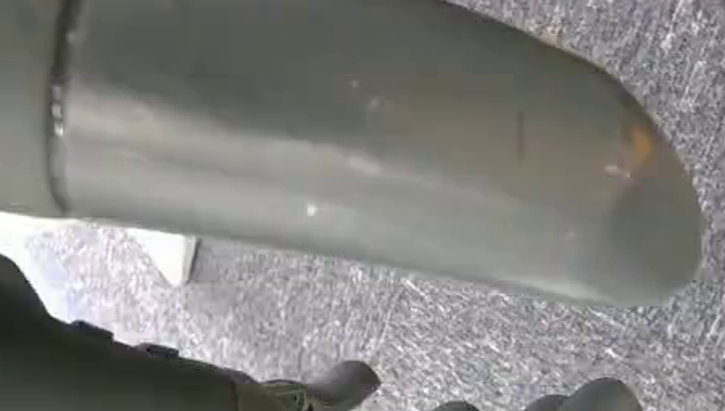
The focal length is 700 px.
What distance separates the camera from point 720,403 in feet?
1.99

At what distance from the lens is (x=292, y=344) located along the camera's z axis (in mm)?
1160

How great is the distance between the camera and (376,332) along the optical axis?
99.5cm

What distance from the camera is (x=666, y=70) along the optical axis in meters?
0.64

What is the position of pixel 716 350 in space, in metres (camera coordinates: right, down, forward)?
(0.329, 0.135, 0.608)

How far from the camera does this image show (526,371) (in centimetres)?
78.8

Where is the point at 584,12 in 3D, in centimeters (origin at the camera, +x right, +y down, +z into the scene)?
(22.9, -20.0, 70.4)

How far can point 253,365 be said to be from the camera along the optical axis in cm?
125.3

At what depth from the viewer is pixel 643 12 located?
65.3cm

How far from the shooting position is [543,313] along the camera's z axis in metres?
0.77

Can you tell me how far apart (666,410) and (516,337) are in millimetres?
195

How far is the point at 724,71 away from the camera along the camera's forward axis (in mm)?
593

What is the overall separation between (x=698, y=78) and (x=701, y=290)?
7.80 inches

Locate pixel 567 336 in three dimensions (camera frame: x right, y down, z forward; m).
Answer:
(0.226, 0.144, 0.740)
